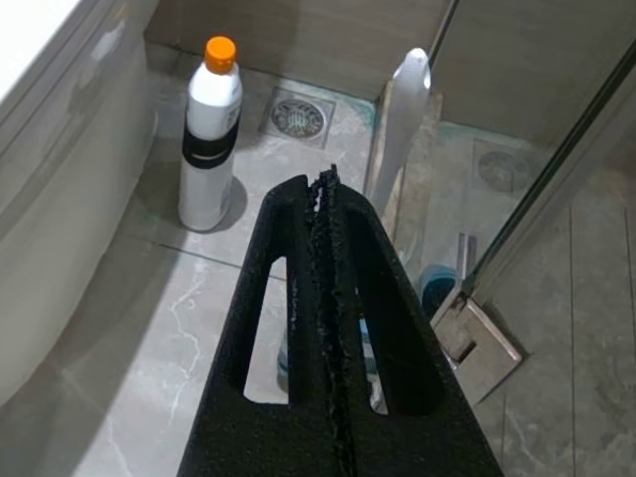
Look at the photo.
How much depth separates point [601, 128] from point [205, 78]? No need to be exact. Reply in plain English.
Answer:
Looks like 329 mm.
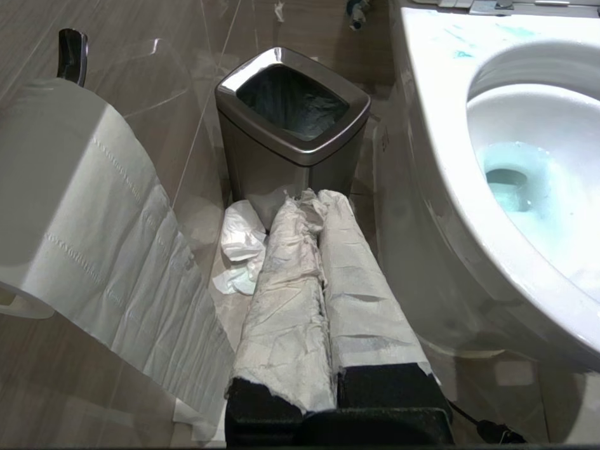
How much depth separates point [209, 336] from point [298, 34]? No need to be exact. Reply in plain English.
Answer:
Looks like 627 mm.
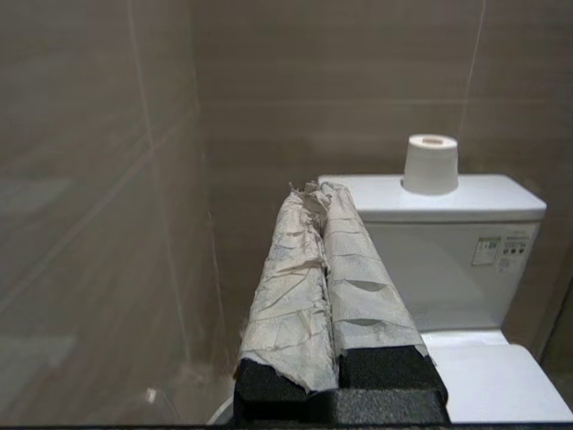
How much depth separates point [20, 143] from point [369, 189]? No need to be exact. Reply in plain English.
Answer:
Looks like 536 mm.
